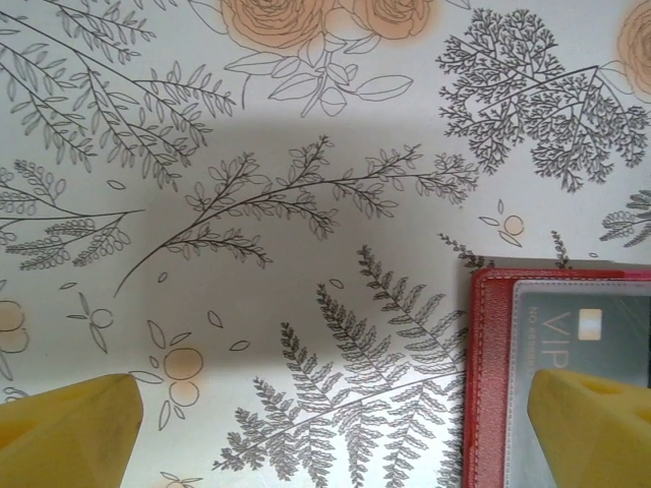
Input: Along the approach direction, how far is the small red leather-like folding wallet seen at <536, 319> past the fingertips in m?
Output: Looks like 0.044 metres.
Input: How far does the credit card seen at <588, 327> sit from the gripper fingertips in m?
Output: The gap is 0.102 metres.
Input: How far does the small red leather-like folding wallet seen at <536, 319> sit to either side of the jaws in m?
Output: Roughly 0.071 metres right for the small red leather-like folding wallet seen at <536, 319>.
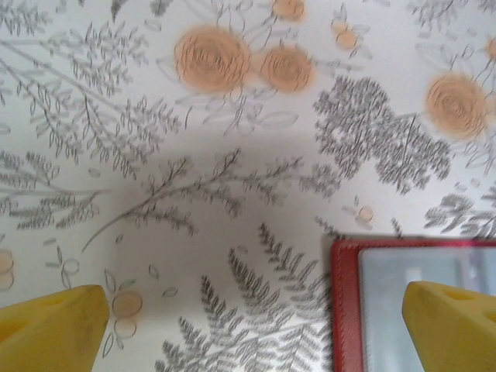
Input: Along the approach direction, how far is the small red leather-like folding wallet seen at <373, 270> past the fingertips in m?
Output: Looks like 0.046 metres.
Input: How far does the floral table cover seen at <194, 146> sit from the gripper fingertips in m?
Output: The gap is 0.086 metres.
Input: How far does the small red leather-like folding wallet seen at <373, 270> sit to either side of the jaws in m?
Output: Roughly 0.058 metres right for the small red leather-like folding wallet seen at <373, 270>.
